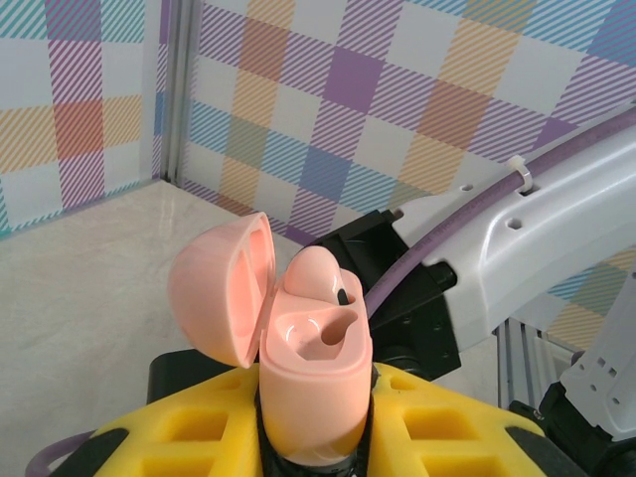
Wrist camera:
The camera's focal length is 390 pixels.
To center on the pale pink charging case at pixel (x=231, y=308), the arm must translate left.
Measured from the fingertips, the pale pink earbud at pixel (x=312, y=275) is three centimetres away.
